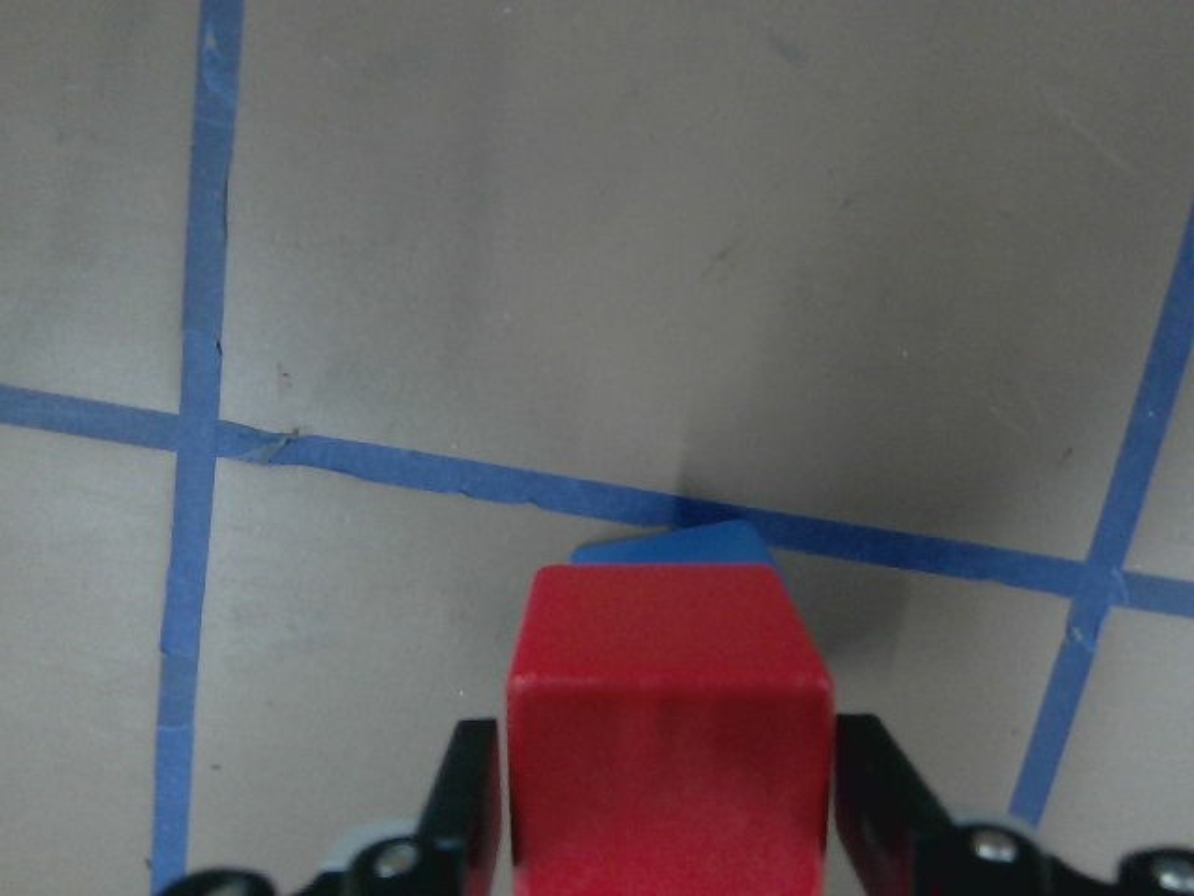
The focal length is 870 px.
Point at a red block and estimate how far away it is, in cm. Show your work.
Pixel: (668, 695)
Opposite edges: (508, 730), (833, 730)
Size in pixels = 833 − 508 = 325 px
Actual size ≈ 5.1 cm
Distance from the camera = focal length × actual size / size in pixels = 870 × 5.1 / 325 = 13.7 cm
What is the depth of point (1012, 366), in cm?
21.4
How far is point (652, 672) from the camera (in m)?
0.137
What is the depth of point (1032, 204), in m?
0.206
